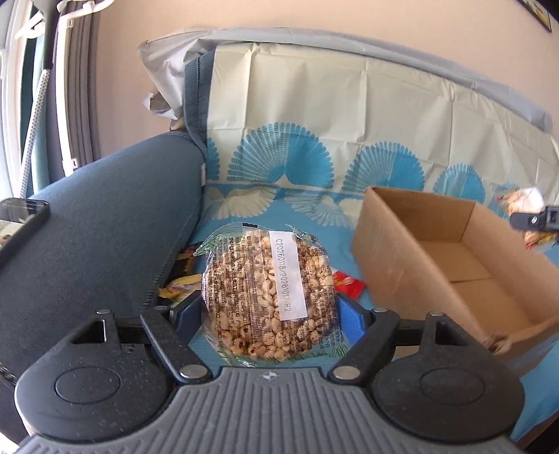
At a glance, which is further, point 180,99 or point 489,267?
point 180,99

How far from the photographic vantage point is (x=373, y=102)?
1.966 feet

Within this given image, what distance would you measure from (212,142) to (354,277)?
0.457 metres

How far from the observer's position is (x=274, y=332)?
12.4cm

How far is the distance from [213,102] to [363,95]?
396 millimetres

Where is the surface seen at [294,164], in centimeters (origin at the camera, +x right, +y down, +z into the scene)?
(5.7, -17.2, 62.9)

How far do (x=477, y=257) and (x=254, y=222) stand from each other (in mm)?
492

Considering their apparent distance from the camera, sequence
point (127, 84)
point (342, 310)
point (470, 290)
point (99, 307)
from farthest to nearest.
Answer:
point (127, 84) > point (470, 290) > point (99, 307) > point (342, 310)

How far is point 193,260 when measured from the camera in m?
0.395

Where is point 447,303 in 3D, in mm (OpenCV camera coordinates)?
(159, 63, 189)

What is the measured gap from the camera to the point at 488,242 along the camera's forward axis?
388 mm

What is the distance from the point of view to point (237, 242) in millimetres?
151

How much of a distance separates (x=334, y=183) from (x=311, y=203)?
84mm

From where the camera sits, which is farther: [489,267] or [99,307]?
[489,267]

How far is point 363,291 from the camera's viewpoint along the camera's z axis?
0.384 meters

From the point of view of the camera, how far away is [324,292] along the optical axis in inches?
5.29

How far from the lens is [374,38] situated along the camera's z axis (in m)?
0.624

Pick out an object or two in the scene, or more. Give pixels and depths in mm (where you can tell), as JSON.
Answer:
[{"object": "red wrapper", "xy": [348, 285], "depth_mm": 387}, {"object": "phone", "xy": [21, 223]}, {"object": "round puffed-grain cake", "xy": [267, 295], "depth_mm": 131}, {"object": "cardboard box", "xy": [395, 251], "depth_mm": 305}]
